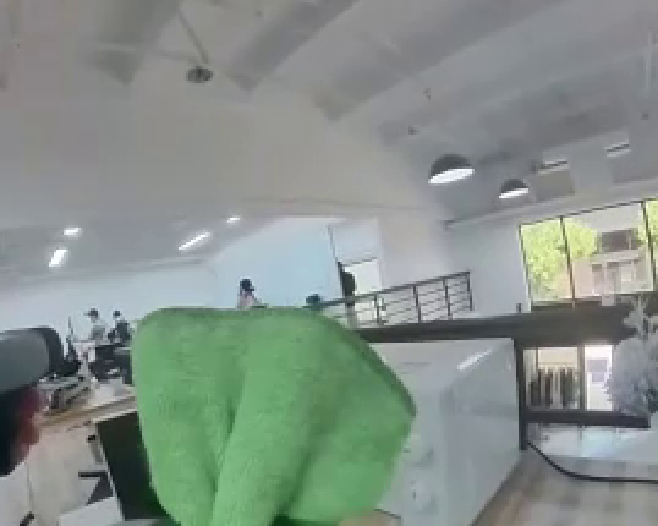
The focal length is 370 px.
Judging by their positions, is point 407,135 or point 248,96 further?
point 407,135

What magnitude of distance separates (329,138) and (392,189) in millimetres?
1293

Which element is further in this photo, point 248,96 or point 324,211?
point 324,211

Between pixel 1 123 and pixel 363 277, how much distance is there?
4795 mm

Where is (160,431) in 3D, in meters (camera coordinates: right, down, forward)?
(-0.045, 0.046, 0.087)

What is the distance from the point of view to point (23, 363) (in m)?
0.118

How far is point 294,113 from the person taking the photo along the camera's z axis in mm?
4431

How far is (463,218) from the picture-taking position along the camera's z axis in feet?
21.869

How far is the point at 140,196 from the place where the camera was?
300.4cm

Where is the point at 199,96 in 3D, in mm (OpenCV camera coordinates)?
(-1233, -1749, 3588)

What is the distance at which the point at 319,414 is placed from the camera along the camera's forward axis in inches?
3.79

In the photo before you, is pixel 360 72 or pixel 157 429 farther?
pixel 360 72

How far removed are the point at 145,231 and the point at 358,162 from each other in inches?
115.30

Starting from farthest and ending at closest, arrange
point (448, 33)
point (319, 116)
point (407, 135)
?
1. point (407, 135)
2. point (319, 116)
3. point (448, 33)

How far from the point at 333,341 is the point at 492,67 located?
5130 mm

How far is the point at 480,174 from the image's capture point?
250.36 inches

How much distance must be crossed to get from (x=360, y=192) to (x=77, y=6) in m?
3.764

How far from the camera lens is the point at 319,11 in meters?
3.188

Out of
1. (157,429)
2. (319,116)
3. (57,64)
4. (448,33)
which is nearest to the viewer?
(157,429)

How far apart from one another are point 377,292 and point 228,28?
392.5cm

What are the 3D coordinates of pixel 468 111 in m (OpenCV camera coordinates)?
(1.891, -2.025, 5.042)

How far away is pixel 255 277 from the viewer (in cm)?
517.6

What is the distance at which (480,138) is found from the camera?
5.728 metres
